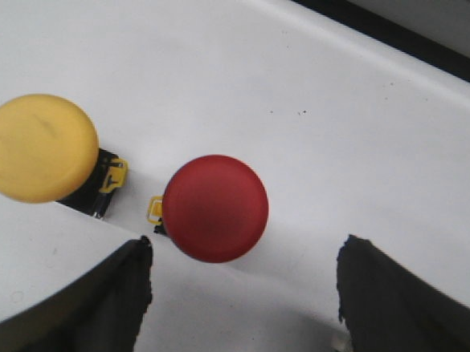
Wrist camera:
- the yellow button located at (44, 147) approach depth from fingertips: 33 millimeters
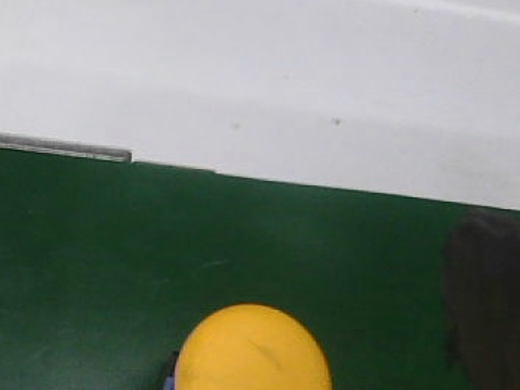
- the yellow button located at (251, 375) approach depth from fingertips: 47 millimeters
